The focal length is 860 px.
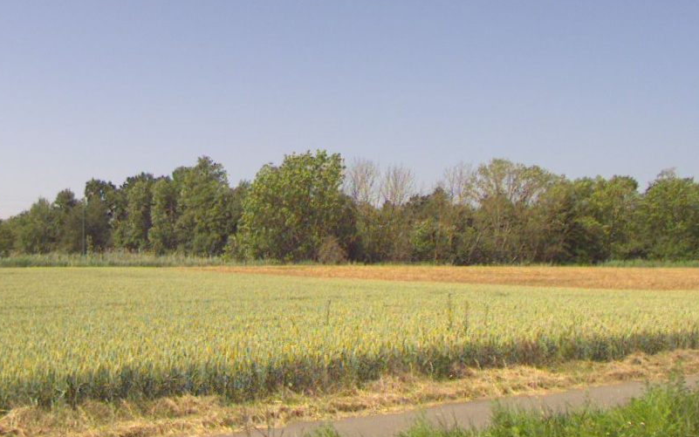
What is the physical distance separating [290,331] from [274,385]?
307 cm

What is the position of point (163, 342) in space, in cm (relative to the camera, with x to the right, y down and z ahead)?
(-244, 158, 1110)

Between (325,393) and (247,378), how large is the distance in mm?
1334

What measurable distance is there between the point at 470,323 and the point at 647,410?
24.9 ft

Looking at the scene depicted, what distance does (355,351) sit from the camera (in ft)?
40.4

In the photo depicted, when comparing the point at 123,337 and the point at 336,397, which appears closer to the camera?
the point at 336,397

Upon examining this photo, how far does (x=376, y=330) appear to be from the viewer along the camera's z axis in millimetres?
13544

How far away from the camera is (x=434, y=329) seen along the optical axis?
14.5 meters

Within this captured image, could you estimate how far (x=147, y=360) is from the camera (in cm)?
1013

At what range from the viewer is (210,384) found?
10693 mm

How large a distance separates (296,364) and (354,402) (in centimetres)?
161

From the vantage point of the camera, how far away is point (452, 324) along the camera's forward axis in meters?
15.0

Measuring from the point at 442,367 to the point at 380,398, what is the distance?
2861 mm

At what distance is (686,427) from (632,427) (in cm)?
47

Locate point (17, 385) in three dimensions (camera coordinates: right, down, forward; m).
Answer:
(-3.66, 1.79, 9.03)

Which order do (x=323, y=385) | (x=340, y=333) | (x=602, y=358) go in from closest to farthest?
(x=323, y=385), (x=340, y=333), (x=602, y=358)

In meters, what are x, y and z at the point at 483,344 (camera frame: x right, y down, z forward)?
(1.97, 1.88, 14.06)

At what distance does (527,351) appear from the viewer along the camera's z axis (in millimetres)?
14691

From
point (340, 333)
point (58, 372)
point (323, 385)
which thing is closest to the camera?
point (58, 372)

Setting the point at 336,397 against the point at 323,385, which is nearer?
the point at 336,397

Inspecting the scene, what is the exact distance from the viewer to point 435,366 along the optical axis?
13.2 meters

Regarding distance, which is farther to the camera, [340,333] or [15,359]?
[340,333]

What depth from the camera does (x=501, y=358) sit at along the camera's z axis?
14066 millimetres
